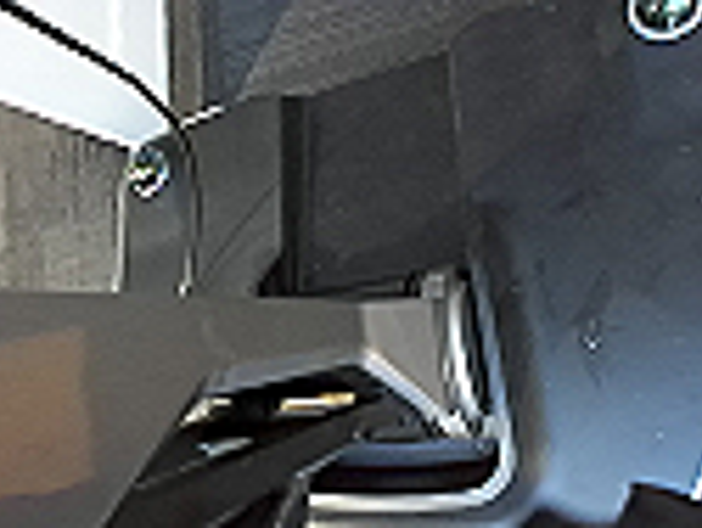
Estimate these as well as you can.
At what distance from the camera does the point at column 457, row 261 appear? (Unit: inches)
Roughly 17 inches from the viewpoint.

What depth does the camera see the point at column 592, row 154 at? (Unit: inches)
Somewhere near 15 inches.

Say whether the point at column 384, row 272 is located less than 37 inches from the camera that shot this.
Yep

